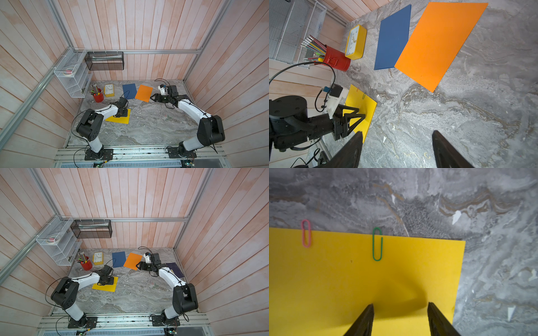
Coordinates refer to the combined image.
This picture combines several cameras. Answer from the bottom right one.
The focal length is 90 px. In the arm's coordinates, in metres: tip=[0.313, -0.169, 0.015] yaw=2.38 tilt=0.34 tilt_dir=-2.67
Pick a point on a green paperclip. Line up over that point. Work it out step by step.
Green paperclip: pixel (377, 244)
Going straight down, the gripper lands at: (401, 306)
Error right in the image ≈ -0.021 m
Error up in the image ≈ 0.060 m
Image right, in the arm's axes = (cos(yaw), sin(yaw)) = (cos(2.38), sin(2.38)) = (-0.724, 0.690)
Image up, in the arm's axes = (-sin(yaw), cos(yaw)) = (-0.690, -0.724)
Move = error right × image right + error up × image up = -0.021 × (-0.724, 0.690) + 0.060 × (-0.690, -0.724) = (-0.026, -0.058) m
Target = tip + move = (0.313, -0.169) + (-0.026, -0.058) = (0.287, -0.227) m
Distance to move = √((-0.026)² + (-0.058)²) = 0.064 m
Already lined up (within 0.02 m)? 0.064 ≥ 0.02, so no
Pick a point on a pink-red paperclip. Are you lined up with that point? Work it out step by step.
Pink-red paperclip: pixel (306, 233)
Going straight down, the gripper lands at: (401, 306)
Error right in the image ≈ -0.080 m
Error up in the image ≈ 0.068 m
Image right, in the arm's axes = (cos(yaw), sin(yaw)) = (cos(2.38), sin(2.38)) = (-0.724, 0.690)
Image up, in the arm's axes = (-sin(yaw), cos(yaw)) = (-0.690, -0.724)
Move = error right × image right + error up × image up = -0.080 × (-0.724, 0.690) + 0.068 × (-0.690, -0.724) = (0.011, -0.104) m
Target = tip + move = (0.313, -0.169) + (0.011, -0.104) = (0.324, -0.273) m
Distance to move = √(0.011² + (-0.104)²) = 0.105 m
Lined up (within 0.02 m)? 0.105 ≥ 0.02, so no
